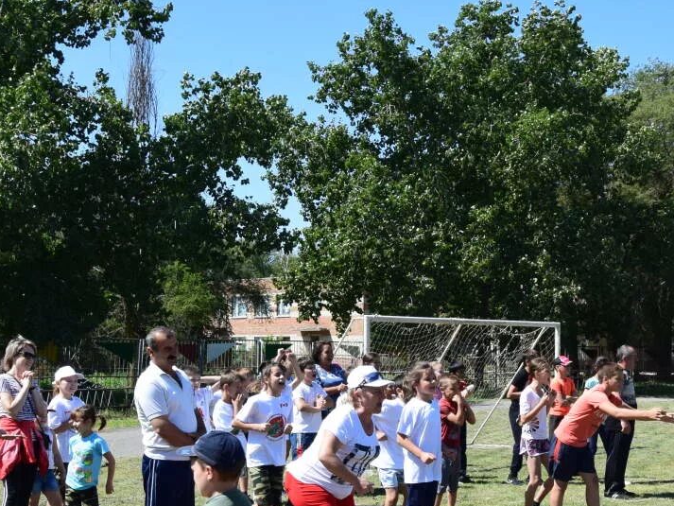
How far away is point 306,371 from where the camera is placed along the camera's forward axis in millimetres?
10742

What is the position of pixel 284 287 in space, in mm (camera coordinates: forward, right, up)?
(41482, -1850, -1263)

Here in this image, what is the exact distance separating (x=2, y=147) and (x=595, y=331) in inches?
1059

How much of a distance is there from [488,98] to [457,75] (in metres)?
1.36

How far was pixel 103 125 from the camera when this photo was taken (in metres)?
33.6

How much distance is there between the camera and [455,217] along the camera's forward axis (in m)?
40.2

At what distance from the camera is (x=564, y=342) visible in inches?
1725

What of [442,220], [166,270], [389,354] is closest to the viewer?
[389,354]

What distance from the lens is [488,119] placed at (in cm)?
4130

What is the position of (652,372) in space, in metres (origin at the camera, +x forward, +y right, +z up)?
(51.89, 14.38, -5.39)

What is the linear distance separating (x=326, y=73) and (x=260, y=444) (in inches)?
1325

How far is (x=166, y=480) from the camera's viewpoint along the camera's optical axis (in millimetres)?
8010

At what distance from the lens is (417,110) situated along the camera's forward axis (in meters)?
42.2

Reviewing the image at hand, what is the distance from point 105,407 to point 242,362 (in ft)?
20.5

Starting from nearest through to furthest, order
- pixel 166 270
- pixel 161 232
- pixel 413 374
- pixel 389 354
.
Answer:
pixel 413 374 < pixel 389 354 < pixel 161 232 < pixel 166 270

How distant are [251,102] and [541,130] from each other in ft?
32.9

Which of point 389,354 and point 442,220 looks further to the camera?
point 442,220

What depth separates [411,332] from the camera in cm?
2368

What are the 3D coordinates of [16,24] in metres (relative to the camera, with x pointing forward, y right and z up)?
(32.12, -8.44, 6.00)

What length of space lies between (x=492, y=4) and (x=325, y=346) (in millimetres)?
33236

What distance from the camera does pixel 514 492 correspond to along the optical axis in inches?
570

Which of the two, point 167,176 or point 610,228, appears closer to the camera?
point 167,176

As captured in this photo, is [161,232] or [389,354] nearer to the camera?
[389,354]
